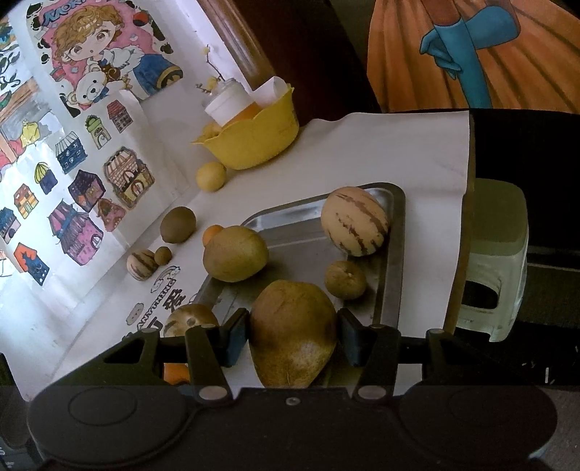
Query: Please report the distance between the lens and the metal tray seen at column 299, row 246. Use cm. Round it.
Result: about 27 centimetres
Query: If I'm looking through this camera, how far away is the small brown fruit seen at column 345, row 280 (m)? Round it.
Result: about 0.18 metres
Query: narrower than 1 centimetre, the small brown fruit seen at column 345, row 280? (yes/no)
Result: no
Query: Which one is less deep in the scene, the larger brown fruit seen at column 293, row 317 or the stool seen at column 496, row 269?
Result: the larger brown fruit
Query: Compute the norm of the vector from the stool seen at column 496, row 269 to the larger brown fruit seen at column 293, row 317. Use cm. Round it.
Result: about 56 centimetres
